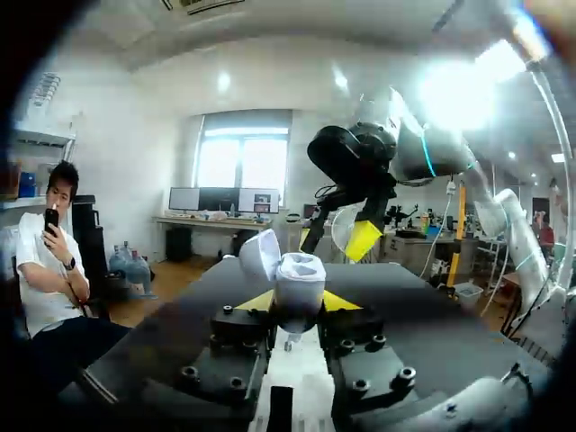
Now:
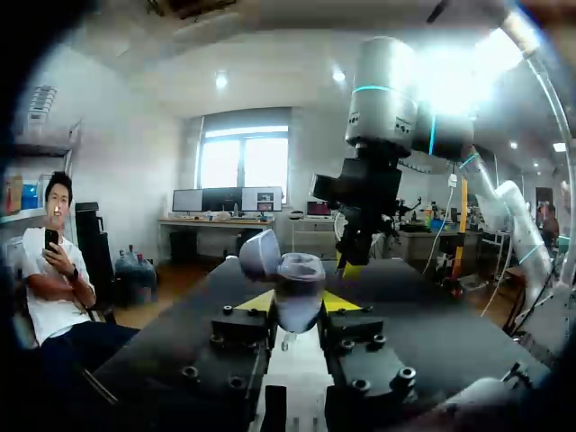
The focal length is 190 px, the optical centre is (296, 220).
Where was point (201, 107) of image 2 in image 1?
[201, 106]
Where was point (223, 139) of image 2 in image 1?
[222, 138]
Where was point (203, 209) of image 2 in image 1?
[200, 208]
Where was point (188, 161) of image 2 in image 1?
[186, 159]
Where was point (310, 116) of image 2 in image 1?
[311, 120]
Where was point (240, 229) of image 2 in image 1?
[236, 230]
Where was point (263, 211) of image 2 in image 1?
[259, 212]
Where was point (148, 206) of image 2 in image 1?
[144, 202]
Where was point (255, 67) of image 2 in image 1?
[258, 68]
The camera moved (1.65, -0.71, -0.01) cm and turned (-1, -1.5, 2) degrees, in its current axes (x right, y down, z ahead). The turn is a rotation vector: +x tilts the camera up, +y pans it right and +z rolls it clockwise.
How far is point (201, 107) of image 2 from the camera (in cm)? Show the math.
In image 1: (201, 106)
Lens distortion: too large to triangulate
Depth by eye: about 242.2 cm
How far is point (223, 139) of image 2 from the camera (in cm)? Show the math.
In image 1: (222, 138)
Lens distortion: too large to triangulate
Depth by eye: about 291.3 cm
